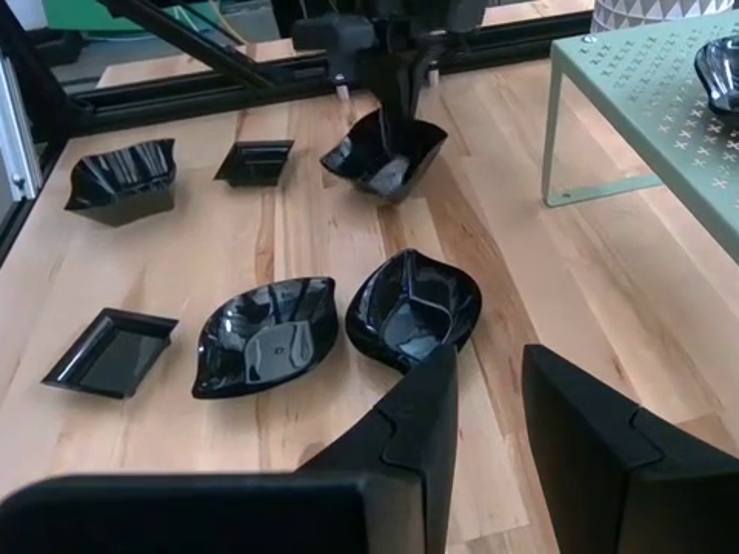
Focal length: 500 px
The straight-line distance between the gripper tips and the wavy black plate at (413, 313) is 22.9 cm.
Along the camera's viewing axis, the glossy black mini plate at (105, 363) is 33.1 cm out.
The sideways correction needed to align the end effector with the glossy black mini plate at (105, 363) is 23.9 cm left.
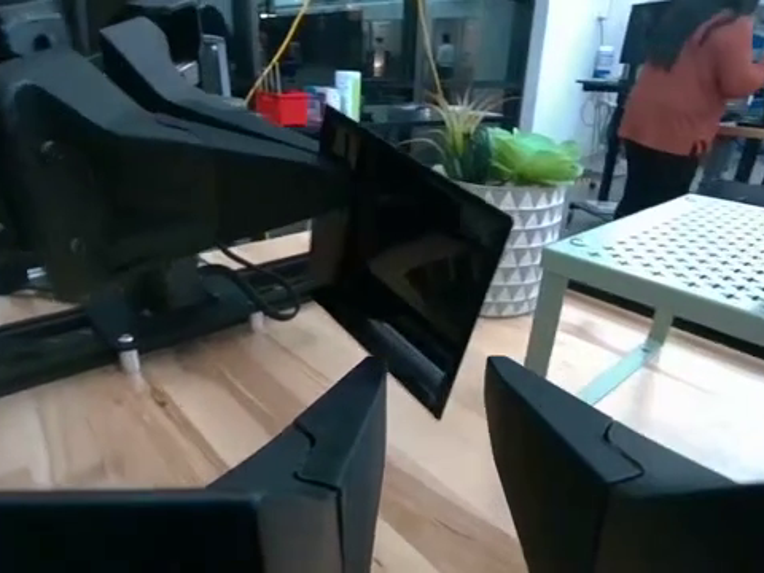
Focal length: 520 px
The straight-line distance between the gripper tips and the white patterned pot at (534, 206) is 37.2 cm.
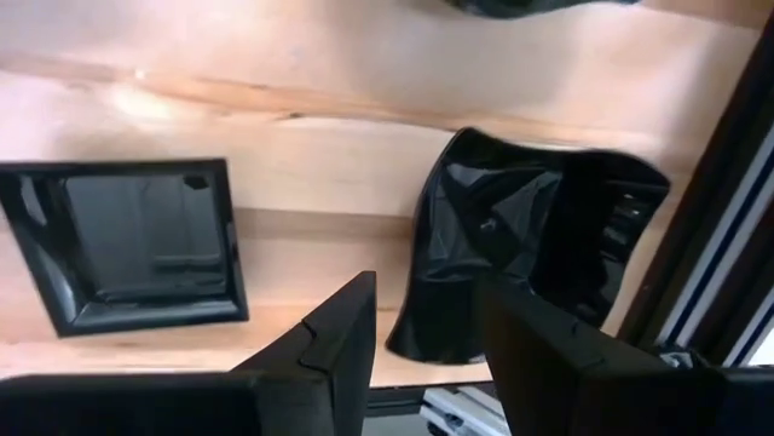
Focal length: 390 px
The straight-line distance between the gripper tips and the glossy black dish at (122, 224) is 10.5 cm.
